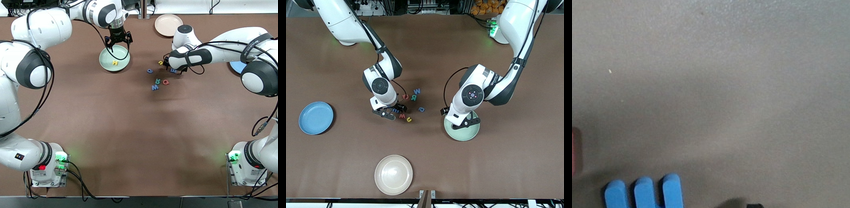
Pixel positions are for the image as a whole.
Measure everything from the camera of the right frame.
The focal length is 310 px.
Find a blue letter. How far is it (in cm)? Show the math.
Pixel: (643, 201)
Edge pixels: (605, 207), (682, 199)
Size in pixels = √((682 − 605)² + (207 − 199)²) = 77 px
True size ≈ 3.7 cm
Depth = focal length × true size ÷ size in pixels = 310 × 3.7 ÷ 77 = 14.9 cm
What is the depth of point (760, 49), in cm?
14.4
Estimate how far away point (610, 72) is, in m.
0.145
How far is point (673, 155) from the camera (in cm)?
15.2
